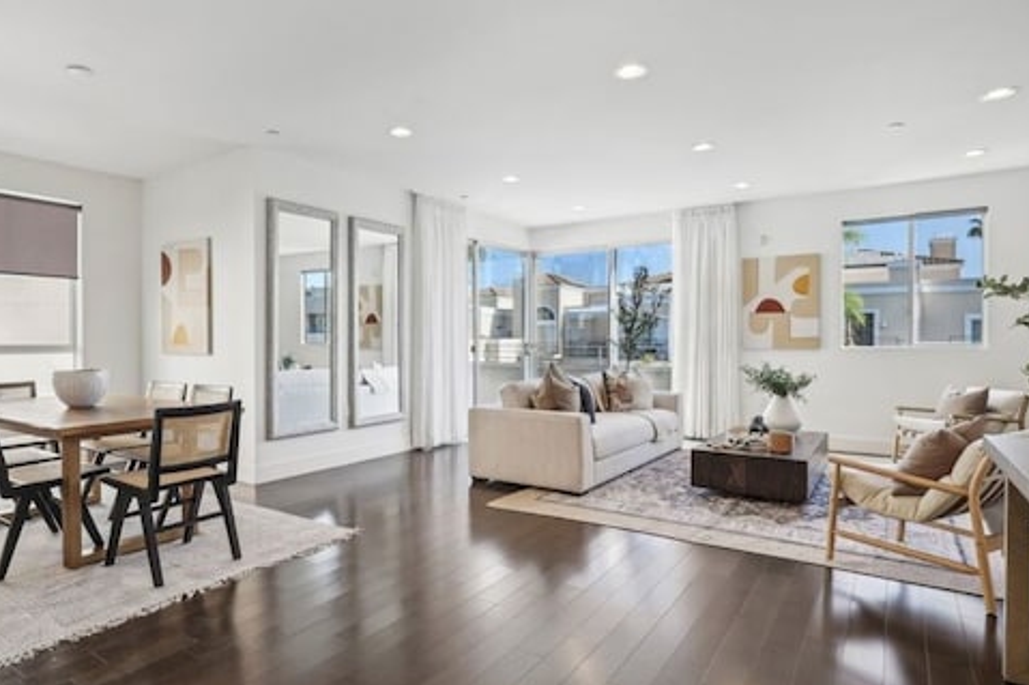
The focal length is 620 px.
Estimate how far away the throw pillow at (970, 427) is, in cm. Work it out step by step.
Endpoints: (949, 427), (998, 422)
True span ~ 23.8 cm
Span in the image = sqrt((998 - 949)**2 + (427 - 422)**2) = 49 px
Depth = focal length * true span / span in the image = 620 * 23.8 / 49 = 301.1 cm
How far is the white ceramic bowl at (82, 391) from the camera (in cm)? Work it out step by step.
Endpoints: (52, 386), (106, 386)
True span ~ 31.3 cm
Span in the image = 106 - 52 = 54 px
Depth = focal length * true span / span in the image = 620 * 31.3 / 54 = 359.4 cm
